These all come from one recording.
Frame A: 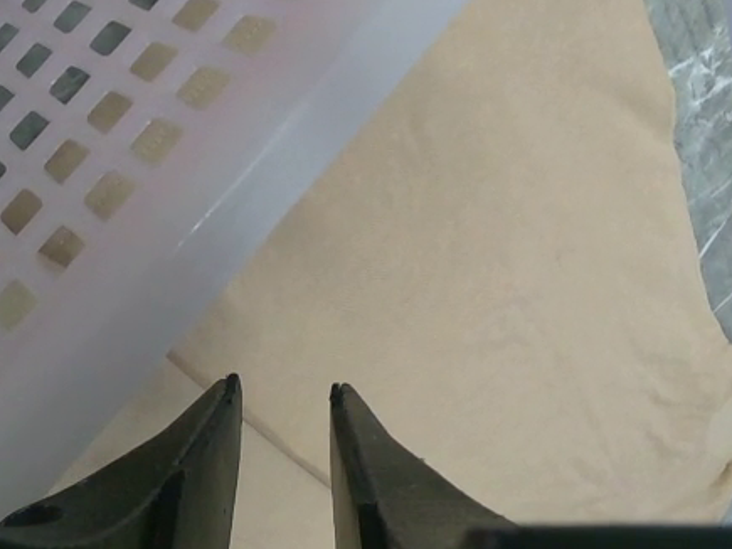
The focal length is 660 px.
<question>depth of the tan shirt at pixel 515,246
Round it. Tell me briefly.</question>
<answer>30 cm, roughly.</answer>
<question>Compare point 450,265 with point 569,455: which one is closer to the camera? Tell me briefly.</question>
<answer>Point 450,265 is closer.</answer>
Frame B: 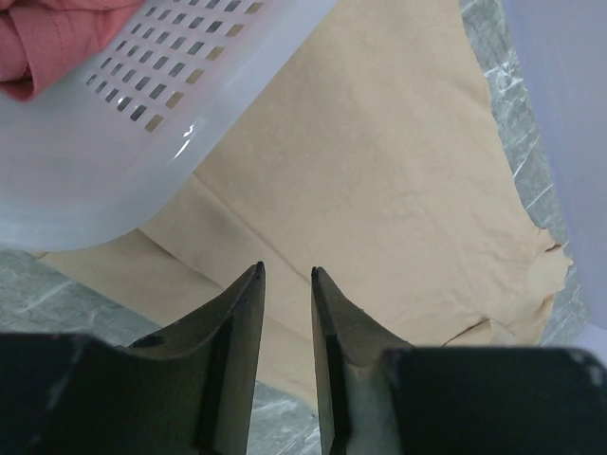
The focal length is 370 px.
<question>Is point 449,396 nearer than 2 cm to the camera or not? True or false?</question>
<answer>false</answer>
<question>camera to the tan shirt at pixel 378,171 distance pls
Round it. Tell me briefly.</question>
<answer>Maybe 31 cm.</answer>
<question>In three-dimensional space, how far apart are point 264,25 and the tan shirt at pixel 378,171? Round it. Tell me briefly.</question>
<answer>Roughly 20 cm in a straight line.</answer>
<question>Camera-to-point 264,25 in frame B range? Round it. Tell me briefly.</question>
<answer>Depth: 12 cm.</answer>
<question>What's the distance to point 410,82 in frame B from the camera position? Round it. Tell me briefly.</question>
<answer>I'd say 29 cm.</answer>
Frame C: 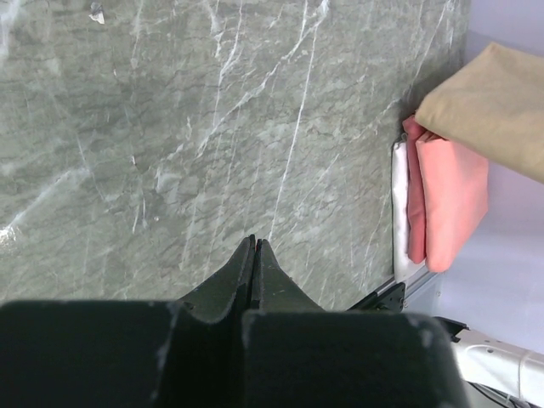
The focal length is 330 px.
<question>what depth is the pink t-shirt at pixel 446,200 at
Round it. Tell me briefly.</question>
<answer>Its depth is about 49 cm.</answer>
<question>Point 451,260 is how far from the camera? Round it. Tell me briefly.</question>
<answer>Its depth is about 55 cm.</answer>
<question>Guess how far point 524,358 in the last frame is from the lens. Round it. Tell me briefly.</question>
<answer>Close to 42 cm.</answer>
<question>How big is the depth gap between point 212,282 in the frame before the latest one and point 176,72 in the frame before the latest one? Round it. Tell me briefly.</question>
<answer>By about 13 cm.</answer>
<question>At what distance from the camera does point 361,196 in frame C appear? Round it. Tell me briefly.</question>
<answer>Approximately 49 cm.</answer>
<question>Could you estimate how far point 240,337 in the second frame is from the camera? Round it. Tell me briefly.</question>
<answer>Looks like 10 cm.</answer>
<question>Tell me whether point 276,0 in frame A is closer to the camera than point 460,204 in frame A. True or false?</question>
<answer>true</answer>
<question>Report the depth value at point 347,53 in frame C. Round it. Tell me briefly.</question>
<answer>It's about 40 cm away.</answer>
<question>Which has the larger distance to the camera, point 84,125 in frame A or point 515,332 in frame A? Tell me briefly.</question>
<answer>My answer is point 515,332 in frame A.</answer>
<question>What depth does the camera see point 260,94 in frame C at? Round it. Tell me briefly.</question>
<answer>Somewhere near 33 cm.</answer>
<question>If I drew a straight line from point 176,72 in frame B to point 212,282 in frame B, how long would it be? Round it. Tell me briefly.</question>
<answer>16 cm</answer>
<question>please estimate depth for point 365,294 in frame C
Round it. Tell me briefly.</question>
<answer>I'd estimate 57 cm.</answer>
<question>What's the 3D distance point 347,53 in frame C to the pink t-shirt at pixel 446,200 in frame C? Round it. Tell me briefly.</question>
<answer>~26 cm</answer>
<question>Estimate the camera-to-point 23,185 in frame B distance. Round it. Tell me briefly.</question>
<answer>Looks like 10 cm.</answer>
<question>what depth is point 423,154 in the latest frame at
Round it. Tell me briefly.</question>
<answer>Roughly 47 cm.</answer>
